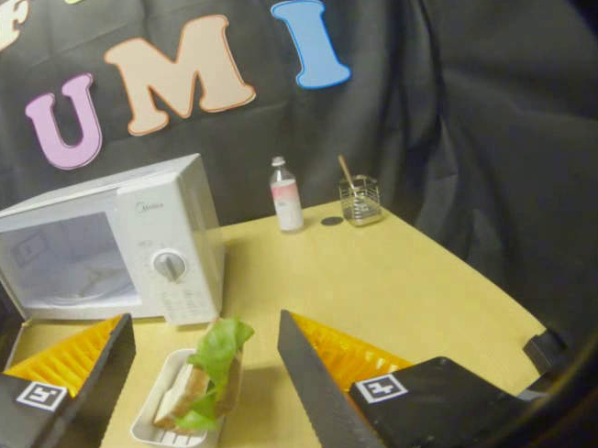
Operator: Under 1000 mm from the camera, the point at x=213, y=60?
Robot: Yes
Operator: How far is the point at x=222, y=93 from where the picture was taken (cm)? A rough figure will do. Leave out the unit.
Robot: 66
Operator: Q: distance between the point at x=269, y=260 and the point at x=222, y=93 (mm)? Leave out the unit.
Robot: 481
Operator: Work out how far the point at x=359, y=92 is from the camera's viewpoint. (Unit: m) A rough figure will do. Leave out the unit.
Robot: 0.72
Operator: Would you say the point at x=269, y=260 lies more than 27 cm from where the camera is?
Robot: Yes
